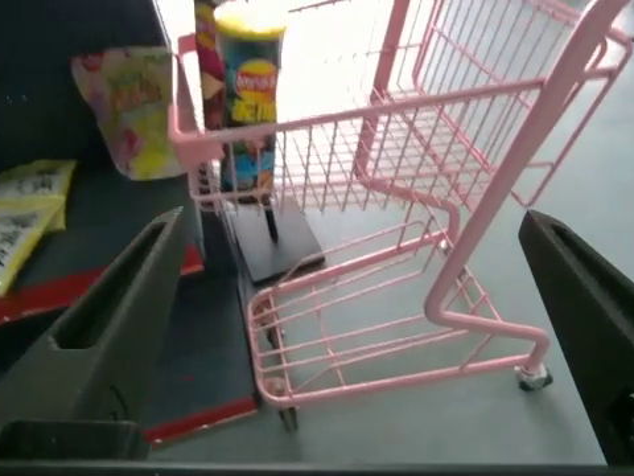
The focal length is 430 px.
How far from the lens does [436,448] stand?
0.904 metres

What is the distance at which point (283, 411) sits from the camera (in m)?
0.905

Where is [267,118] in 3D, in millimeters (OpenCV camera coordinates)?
(-51, -122, 447)

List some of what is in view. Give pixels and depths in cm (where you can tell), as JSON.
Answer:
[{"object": "cart", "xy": [478, 172]}, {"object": "multicoloured can", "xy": [250, 98], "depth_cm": 42.6}]

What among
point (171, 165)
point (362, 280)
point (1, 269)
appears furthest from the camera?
point (362, 280)

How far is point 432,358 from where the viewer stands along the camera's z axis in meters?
1.030

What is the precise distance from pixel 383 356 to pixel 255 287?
40.3 cm

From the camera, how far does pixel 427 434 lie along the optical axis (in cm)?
92.3

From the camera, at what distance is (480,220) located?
1.721 ft

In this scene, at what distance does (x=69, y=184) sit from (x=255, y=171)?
17.09 inches

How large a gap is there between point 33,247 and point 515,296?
1082 mm

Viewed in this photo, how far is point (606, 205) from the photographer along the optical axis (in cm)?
136.0

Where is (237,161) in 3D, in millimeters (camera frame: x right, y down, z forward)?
(-85, -81, 465)

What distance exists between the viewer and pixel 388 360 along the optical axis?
1034 millimetres

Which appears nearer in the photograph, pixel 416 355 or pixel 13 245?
pixel 13 245

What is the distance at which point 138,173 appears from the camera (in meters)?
0.728

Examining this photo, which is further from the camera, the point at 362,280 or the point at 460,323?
the point at 362,280

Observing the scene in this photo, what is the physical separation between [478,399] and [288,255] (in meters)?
0.625
